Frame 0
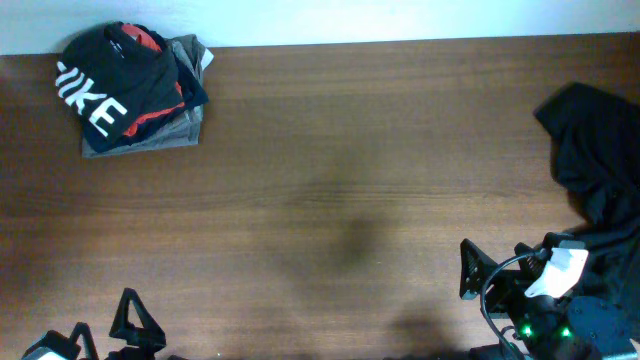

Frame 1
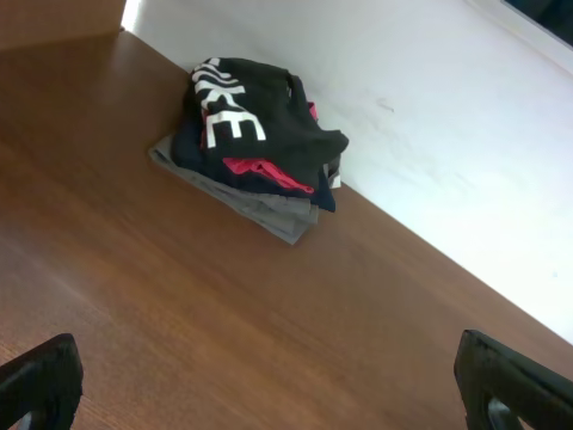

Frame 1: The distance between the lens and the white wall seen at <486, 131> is 67.1 centimetres.
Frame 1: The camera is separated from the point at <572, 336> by 80.4 centimetres.
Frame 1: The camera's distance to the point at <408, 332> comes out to 58.2 centimetres.
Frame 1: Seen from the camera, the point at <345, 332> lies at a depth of 51.7 centimetres.
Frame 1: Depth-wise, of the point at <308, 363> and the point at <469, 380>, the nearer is the point at <469, 380>.
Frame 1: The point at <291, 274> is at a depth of 54.2 centimetres.
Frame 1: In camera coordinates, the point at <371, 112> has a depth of 71.9 centimetres.
